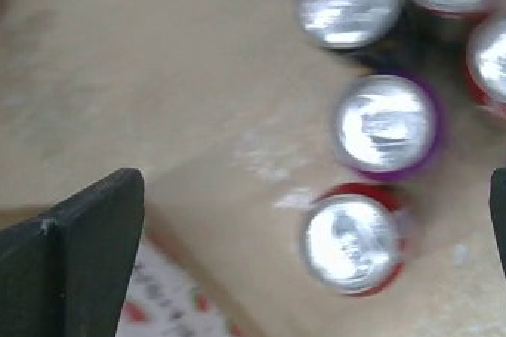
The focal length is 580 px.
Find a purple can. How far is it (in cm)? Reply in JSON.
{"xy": [388, 116], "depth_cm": 32.2}
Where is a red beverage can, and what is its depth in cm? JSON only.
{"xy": [358, 241], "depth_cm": 32.1}
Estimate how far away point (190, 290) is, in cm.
41.9
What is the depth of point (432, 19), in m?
0.323
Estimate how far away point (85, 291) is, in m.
0.113
